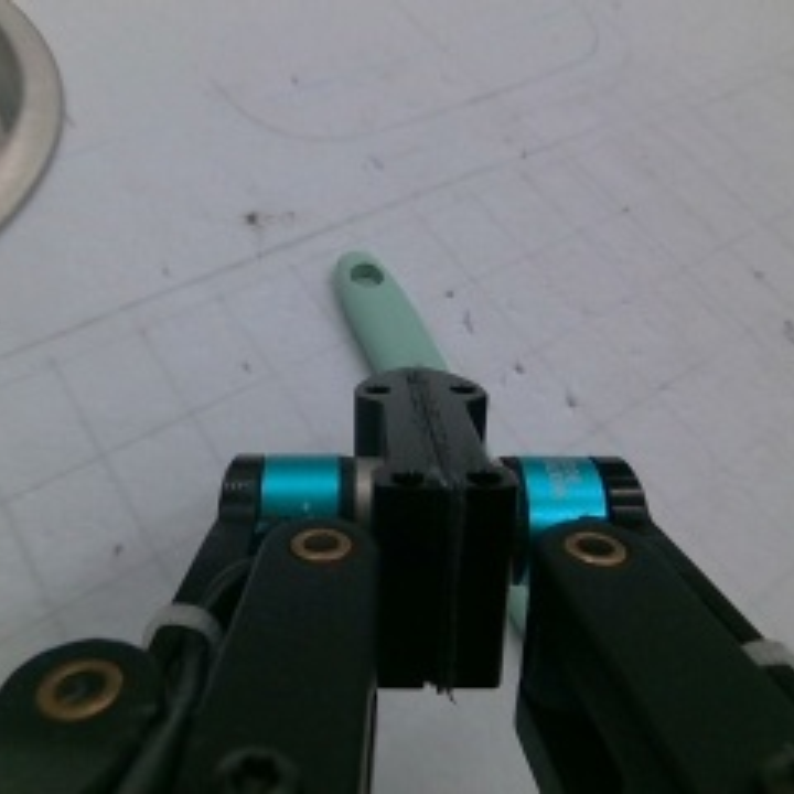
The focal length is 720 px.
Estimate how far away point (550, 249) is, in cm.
19.4
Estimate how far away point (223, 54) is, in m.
0.214
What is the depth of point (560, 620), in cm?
6.2
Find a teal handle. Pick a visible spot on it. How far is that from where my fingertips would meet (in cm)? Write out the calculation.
Where the fingertips would meet: at (405, 444), depth ≈ 11.4 cm
Teal handle: at (388, 332), depth ≈ 16.6 cm
Ahead = object depth − fingertip depth = 16.6 − 11.4 = 5.2 cm
Right of the fingertips ≈ 0.1 cm
Down from the fingertips ≈ -2.2 cm
Straight-line distance = √(ahead² + right² + down²) = √(5.2² + 0.1² + (-2.2)²) = 5.6 cm
